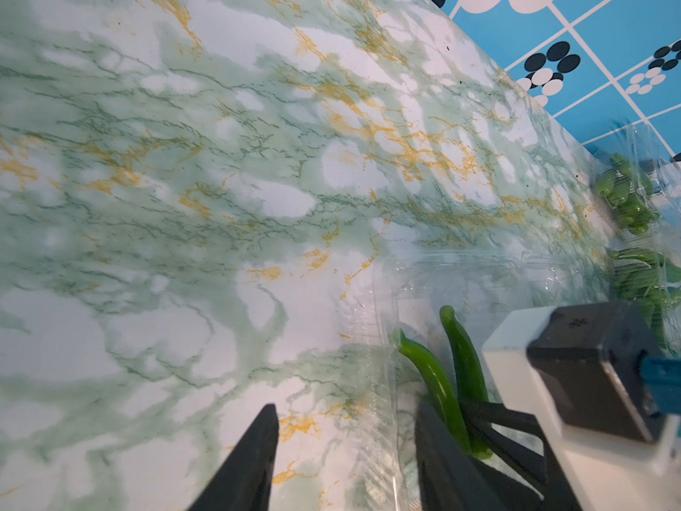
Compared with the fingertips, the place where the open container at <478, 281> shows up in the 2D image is higher.
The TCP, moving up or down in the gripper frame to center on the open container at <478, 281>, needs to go 6.2 cm down.
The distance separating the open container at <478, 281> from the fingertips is 22.6 cm.
